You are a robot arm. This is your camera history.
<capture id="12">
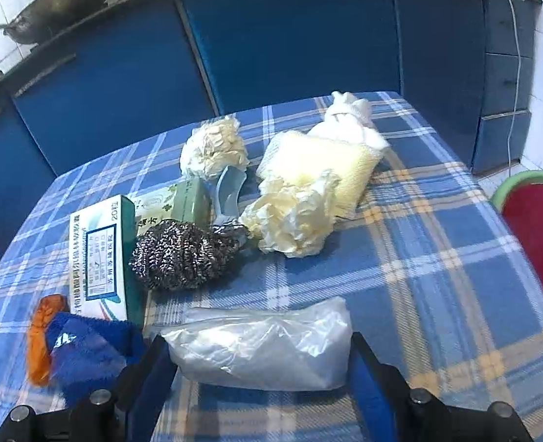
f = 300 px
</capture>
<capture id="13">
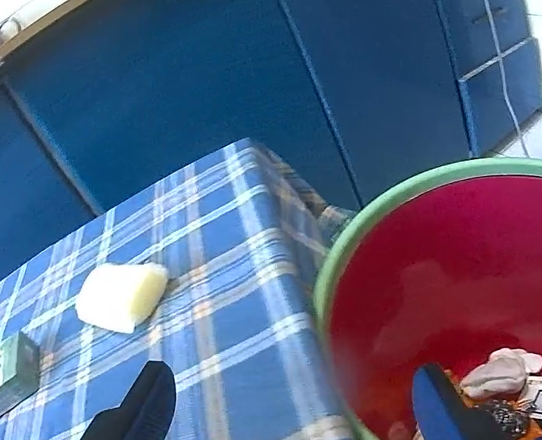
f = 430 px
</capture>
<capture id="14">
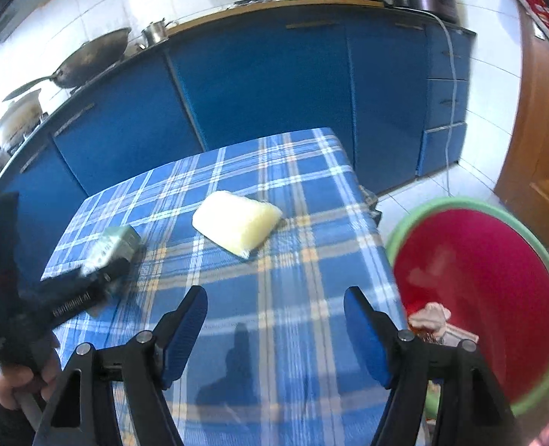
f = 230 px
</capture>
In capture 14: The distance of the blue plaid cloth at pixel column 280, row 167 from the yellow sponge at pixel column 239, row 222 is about 11.8 cm.
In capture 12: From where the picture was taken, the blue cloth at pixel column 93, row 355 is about 11.9 cm away.
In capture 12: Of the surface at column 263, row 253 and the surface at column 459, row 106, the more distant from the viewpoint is the surface at column 459, row 106.
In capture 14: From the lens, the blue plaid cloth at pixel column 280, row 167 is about 28.3 cm away.
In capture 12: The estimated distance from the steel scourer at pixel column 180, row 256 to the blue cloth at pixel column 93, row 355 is 7.2 cm.
